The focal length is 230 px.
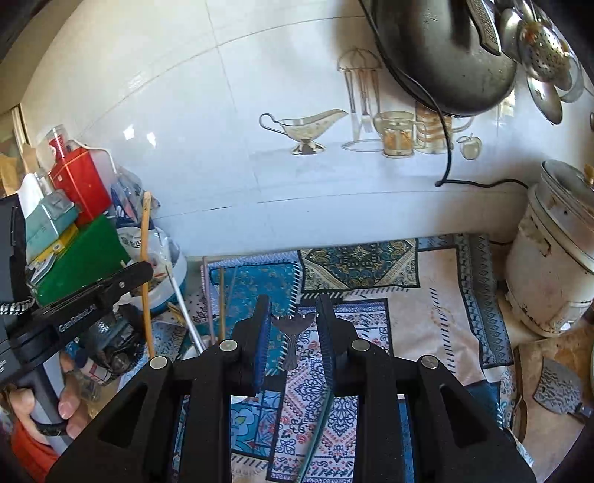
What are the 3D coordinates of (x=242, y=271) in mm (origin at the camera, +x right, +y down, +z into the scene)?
(-111, 60, 528)

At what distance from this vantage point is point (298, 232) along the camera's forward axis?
1.486 feet

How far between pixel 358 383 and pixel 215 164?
404mm

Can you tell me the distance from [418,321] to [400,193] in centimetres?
22.9

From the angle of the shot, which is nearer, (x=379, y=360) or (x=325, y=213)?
(x=379, y=360)

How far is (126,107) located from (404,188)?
557mm

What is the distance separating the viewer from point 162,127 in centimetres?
33.8

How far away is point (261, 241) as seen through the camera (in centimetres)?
48.6

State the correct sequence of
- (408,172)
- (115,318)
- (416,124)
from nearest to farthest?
(416,124)
(408,172)
(115,318)

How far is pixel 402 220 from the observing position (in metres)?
0.394

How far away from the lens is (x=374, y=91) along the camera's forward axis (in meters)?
0.259

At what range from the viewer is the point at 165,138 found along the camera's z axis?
353 millimetres

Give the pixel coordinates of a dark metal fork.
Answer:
(293,336)

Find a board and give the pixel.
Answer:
(490,0)

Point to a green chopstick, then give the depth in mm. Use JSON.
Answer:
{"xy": [316, 435], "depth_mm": 245}

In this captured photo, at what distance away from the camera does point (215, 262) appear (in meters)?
0.537

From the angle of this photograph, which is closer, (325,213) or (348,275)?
(325,213)

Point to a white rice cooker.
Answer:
(553,260)

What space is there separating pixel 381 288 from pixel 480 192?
0.278 m

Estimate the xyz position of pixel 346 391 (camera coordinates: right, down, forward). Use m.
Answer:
(0.019, 0.049, 0.064)

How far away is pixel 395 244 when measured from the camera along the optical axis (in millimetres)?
417
